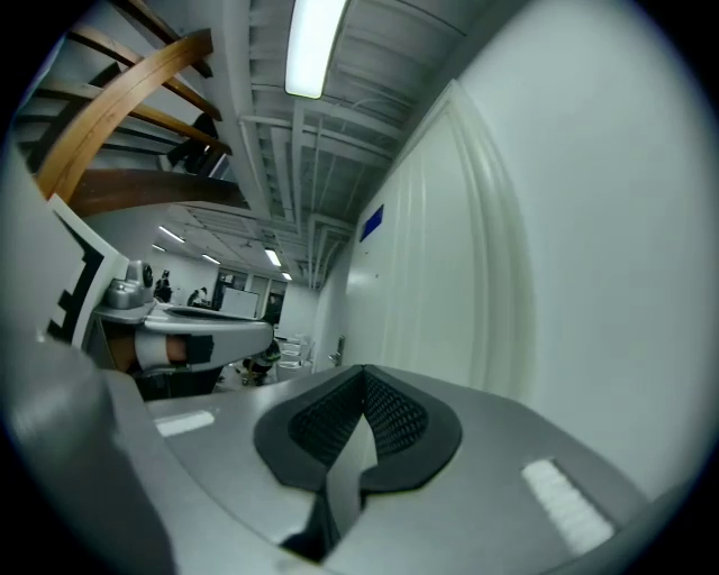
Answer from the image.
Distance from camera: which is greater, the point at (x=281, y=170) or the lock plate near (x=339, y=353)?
point at (x=281, y=170)
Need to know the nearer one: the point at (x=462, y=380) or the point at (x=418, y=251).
point at (x=462, y=380)
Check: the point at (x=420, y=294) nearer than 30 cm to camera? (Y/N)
N
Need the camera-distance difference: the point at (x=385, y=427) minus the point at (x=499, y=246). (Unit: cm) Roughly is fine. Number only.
-15
